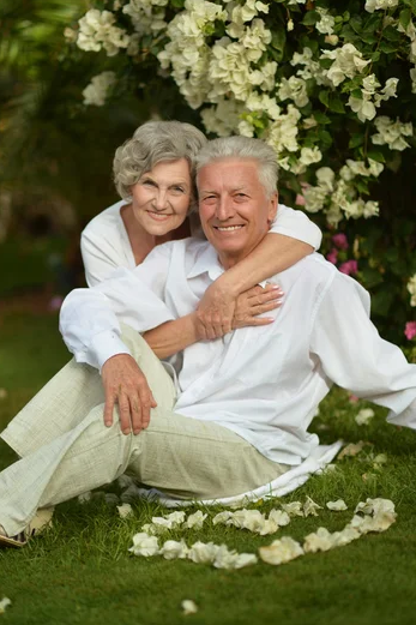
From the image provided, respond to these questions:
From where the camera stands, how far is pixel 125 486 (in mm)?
4493

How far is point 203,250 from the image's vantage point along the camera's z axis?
447 cm

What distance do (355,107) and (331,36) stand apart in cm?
31

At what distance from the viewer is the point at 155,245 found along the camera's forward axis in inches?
183

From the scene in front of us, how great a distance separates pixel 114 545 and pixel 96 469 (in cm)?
30

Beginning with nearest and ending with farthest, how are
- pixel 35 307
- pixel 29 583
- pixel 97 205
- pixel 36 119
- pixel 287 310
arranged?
pixel 29 583
pixel 287 310
pixel 36 119
pixel 97 205
pixel 35 307

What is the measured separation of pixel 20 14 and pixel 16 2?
0.10 metres

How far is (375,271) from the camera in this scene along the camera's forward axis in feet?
17.7

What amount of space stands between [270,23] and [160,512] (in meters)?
2.19

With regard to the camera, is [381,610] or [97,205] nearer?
[381,610]

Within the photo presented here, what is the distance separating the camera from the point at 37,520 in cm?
389

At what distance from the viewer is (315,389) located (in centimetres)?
423

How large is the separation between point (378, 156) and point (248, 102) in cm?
62

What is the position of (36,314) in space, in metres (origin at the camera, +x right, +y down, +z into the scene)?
(-1.82, 0.03, 11.75)

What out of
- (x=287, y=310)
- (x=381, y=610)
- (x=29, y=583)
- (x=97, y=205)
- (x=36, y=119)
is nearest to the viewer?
(x=381, y=610)

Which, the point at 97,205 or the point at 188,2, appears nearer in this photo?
the point at 188,2

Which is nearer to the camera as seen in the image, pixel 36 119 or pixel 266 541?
pixel 266 541

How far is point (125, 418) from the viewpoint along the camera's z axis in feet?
12.2

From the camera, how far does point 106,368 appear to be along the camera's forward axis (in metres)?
3.88

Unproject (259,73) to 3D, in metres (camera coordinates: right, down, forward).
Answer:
(0.22, -1.03, 4.79)

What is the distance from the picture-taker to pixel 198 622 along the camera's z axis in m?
2.99

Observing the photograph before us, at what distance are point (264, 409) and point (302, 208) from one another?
1502 mm

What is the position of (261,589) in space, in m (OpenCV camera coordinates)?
(0.16, 0.80, 3.18)
